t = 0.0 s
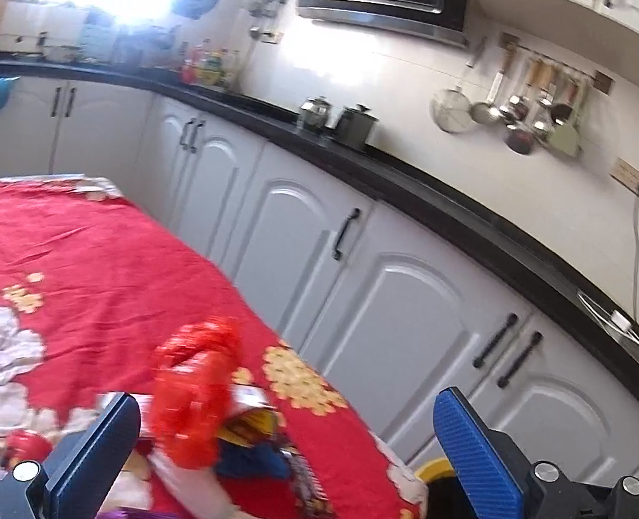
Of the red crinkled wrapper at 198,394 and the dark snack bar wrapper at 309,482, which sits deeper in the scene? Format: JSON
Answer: {"value": "dark snack bar wrapper"}
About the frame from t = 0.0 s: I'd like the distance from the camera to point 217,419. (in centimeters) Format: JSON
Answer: {"value_cm": 18.1}
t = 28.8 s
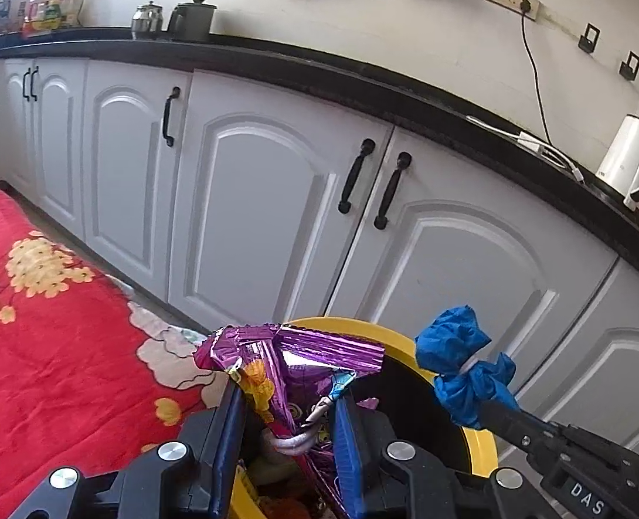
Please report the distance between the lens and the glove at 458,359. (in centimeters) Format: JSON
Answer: {"value_cm": 19.8}
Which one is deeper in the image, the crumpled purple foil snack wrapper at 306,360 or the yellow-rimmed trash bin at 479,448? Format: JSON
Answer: {"value": "yellow-rimmed trash bin"}
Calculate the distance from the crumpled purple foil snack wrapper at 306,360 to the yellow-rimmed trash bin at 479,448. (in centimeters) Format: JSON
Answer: {"value_cm": 28.9}
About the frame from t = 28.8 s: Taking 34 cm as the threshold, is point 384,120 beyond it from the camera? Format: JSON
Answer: {"value": true}
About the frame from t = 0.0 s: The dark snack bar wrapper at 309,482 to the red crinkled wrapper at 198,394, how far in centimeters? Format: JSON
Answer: {"value_cm": 11.6}
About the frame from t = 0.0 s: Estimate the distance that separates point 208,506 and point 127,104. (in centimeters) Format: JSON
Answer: {"value_cm": 162.3}
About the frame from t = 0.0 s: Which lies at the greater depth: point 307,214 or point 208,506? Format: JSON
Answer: {"value": "point 307,214"}
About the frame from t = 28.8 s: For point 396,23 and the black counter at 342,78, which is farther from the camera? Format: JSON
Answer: {"value": "point 396,23"}
